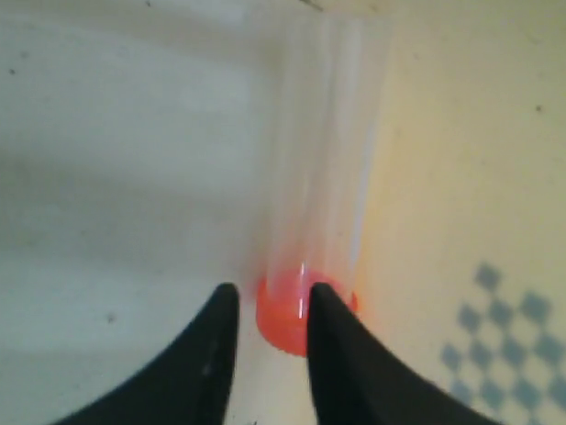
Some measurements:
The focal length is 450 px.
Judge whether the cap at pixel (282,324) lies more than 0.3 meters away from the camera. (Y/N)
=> N
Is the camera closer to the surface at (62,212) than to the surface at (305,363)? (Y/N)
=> Y
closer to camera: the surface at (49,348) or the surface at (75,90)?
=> the surface at (75,90)
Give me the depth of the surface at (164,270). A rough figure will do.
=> 0.14 meters
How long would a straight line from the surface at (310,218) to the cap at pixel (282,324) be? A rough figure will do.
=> 0.04 meters
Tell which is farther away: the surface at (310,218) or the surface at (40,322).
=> the surface at (310,218)
